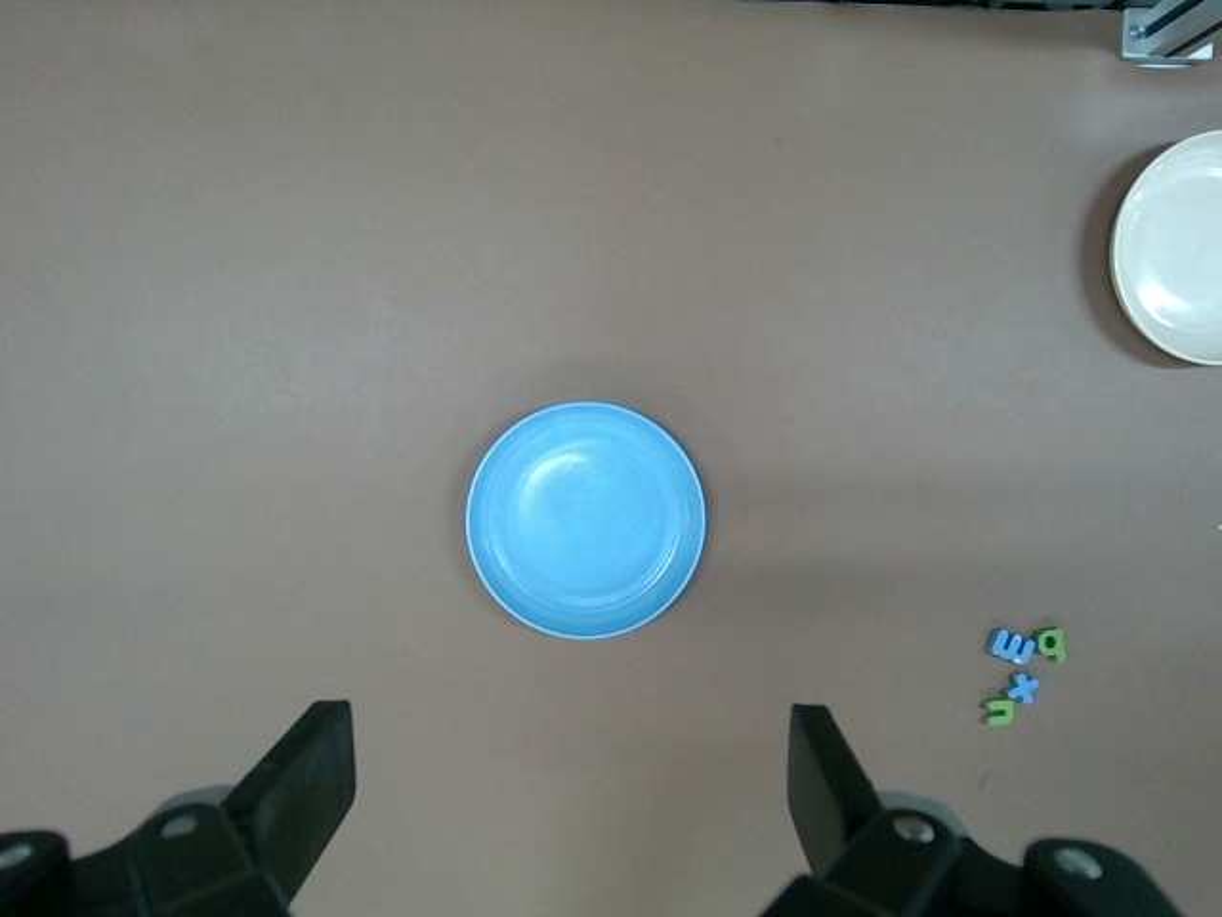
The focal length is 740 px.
**Question:** I need the width of the blue plate. Report lengths in centimetres.
**Answer:** 20.0 centimeters

**Question:** Range to the blue plate in centimetres?
**Answer:** 63.9 centimeters

